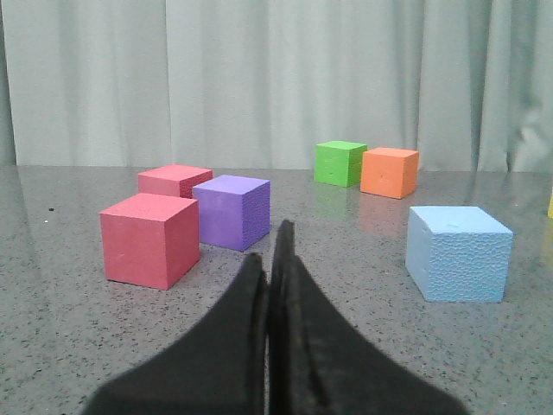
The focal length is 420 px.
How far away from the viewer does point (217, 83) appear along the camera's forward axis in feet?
2.42

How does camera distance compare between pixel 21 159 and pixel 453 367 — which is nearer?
pixel 453 367

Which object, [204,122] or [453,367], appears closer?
[453,367]

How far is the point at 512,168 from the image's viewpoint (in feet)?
2.51

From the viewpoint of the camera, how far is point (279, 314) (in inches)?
3.90

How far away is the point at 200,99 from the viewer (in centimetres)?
74.5

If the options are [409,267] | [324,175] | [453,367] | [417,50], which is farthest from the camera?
[417,50]

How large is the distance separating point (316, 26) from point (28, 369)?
2.032 feet

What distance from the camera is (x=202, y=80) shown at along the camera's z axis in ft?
2.42

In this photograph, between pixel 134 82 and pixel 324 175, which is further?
pixel 134 82

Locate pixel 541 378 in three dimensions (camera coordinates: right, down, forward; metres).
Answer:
(0.156, 0.112, 0.252)

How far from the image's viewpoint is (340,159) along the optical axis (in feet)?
2.13

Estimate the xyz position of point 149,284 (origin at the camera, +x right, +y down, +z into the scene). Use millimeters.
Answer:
(-106, 79, 353)

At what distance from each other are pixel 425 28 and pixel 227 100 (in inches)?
13.66

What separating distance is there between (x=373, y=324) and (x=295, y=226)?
20.1 centimetres

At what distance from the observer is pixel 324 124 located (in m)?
0.75

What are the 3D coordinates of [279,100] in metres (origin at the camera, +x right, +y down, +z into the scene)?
(0.004, -0.153, 0.742)

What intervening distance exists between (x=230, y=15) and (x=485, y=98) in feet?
1.48

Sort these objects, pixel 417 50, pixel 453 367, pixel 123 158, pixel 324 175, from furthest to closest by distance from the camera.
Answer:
pixel 123 158 > pixel 417 50 > pixel 324 175 > pixel 453 367

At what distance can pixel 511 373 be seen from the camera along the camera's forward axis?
256 millimetres

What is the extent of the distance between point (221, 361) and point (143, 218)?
11.35 inches

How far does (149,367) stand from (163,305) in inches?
10.97

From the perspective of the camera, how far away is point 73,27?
2.383 feet
